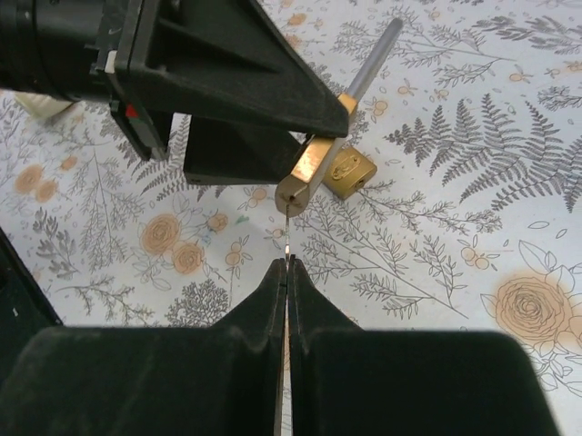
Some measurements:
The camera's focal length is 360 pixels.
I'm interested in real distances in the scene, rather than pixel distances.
range the point at (386, 213) to the point at (475, 216):
6 centimetres.
nearer of the point at (386, 213) and the point at (52, 69):
The point at (52, 69).
est. distance the point at (349, 212) to the point at (198, 282):
13 centimetres.
the point at (261, 166) observed depth:
20 centimetres.
spatial distance the point at (261, 166) to the point at (52, 69):
11 centimetres.
proximity winner the point at (475, 216) vs the point at (198, 282):
The point at (475, 216).
depth at the point at (306, 231):
28 centimetres.
